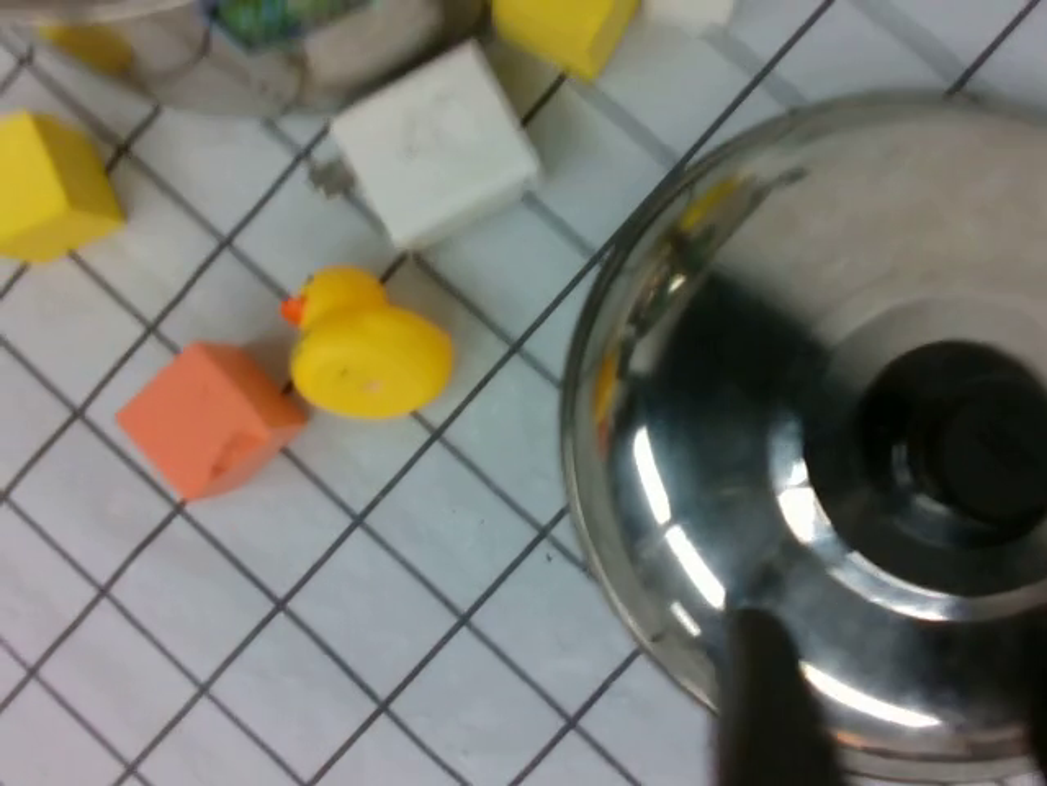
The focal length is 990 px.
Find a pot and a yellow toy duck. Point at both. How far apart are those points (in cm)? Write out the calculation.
Pot: pixel (161, 49), depth ≈ 24.9 cm
Yellow toy duck: pixel (368, 359), depth ≈ 29.6 cm
Offset in the image plane ≈ 8.6 cm
Depth offset = 29.6 − 24.9 = 4.7 cm
Total distance = √(offset in the image plane² + depth offset²) = √(8.6² + 4.7²) = 9.8 cm
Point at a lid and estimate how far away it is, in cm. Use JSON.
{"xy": [805, 400], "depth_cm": 27.3}
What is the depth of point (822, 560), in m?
0.273
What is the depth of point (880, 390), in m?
0.267
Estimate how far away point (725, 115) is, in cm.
32.4
